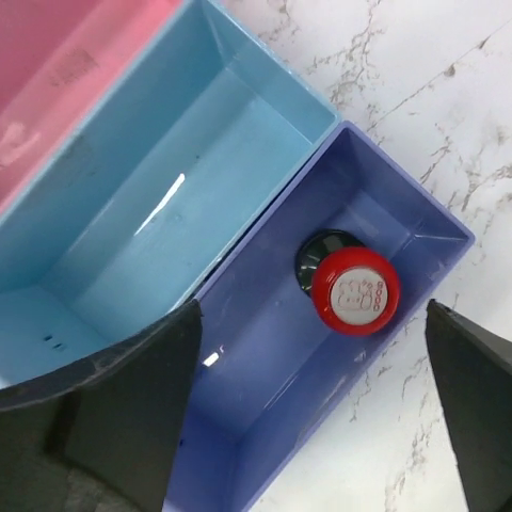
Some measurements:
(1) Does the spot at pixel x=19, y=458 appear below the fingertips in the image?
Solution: Yep.
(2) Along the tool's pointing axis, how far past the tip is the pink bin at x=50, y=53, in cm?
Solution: Around 14.3 centimeters forward.
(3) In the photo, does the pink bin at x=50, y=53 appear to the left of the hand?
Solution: Yep.
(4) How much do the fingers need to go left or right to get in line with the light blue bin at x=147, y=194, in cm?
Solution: For the light blue bin at x=147, y=194: 9.0 centimeters left.
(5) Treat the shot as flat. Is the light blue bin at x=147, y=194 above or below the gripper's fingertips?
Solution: In the shot, the light blue bin at x=147, y=194 is above the gripper's fingertips.
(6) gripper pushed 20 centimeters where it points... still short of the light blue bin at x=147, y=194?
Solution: Nope.
